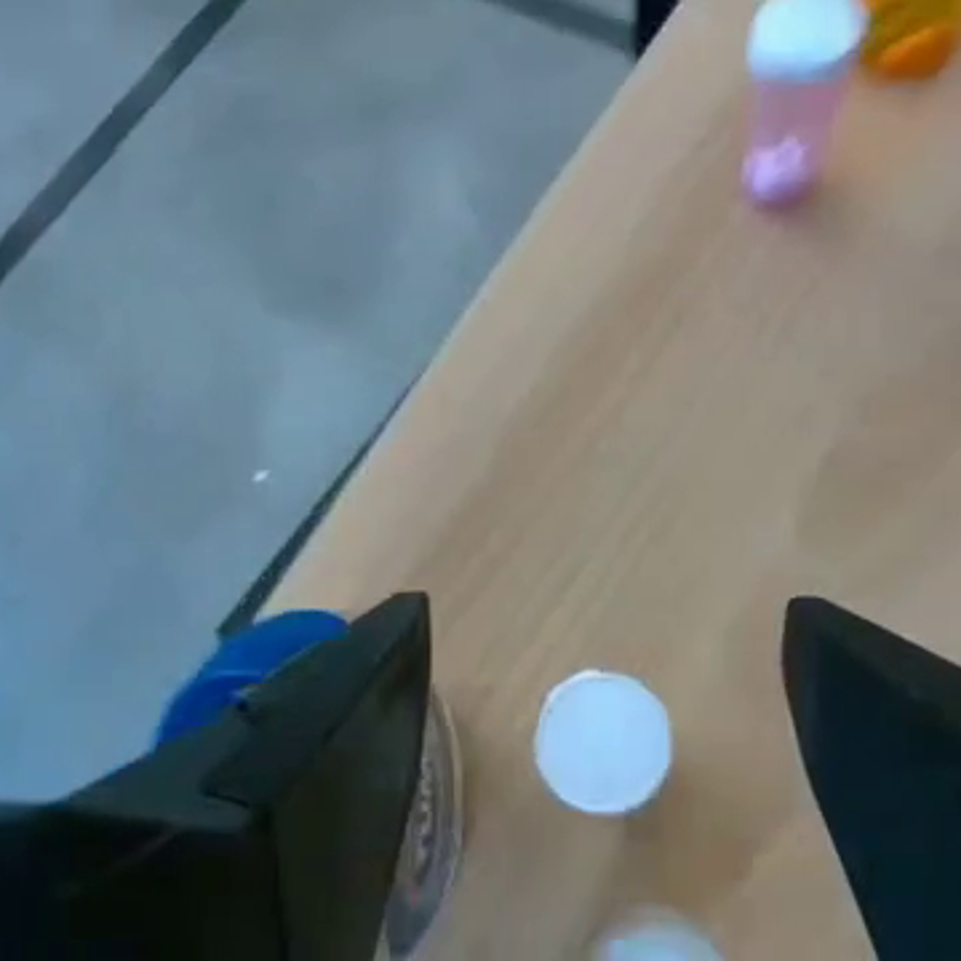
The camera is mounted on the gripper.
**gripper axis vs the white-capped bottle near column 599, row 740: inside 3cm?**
no

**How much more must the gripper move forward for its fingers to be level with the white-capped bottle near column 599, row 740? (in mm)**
That'd be 41mm.

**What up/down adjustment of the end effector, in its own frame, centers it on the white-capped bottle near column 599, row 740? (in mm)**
It's 45mm down.

